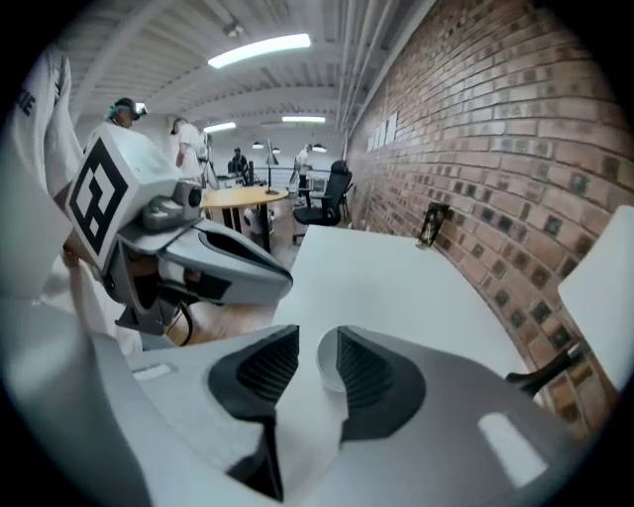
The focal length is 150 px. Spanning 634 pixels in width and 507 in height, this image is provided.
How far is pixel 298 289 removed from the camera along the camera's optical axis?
0.344m

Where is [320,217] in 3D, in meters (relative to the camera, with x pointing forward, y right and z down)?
(1.885, 0.024, -0.444)

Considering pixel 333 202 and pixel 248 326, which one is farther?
pixel 333 202

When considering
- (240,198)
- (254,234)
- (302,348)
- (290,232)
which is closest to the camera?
(302,348)

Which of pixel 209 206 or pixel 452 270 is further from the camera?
pixel 209 206

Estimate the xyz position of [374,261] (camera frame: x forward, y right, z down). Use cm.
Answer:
(47.1, 18.3, 3.2)

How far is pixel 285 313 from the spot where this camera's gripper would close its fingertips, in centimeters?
19.9

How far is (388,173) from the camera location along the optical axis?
1.260m

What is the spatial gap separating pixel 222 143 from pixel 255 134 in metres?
1.273

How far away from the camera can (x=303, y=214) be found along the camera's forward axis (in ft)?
6.352

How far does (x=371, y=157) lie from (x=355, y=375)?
235.1 cm

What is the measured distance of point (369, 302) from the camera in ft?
1.070

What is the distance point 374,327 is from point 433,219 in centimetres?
54.3

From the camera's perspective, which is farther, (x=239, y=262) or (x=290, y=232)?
(x=290, y=232)

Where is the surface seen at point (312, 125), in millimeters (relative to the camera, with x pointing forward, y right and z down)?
(3836, -188, -3936)

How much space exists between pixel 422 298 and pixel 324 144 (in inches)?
205.47

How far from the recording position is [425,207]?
0.713 metres

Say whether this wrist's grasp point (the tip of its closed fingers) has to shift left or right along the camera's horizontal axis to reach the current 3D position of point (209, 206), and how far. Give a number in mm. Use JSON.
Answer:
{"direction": "left", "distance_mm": 827}

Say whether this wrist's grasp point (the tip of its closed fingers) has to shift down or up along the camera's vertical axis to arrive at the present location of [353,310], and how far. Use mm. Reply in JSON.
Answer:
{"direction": "down", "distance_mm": 72}

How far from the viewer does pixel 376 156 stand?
1.616 m

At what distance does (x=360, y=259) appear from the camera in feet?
1.561

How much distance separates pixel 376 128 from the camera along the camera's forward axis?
5.256 feet

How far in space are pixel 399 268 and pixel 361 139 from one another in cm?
328.9

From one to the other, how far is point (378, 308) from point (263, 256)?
0.929 ft

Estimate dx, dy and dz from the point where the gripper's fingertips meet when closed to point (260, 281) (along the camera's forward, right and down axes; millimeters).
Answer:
(3, -38, -30)

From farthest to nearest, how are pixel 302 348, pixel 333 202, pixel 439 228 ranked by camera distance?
pixel 333 202, pixel 439 228, pixel 302 348

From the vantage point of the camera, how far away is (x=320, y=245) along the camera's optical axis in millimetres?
536
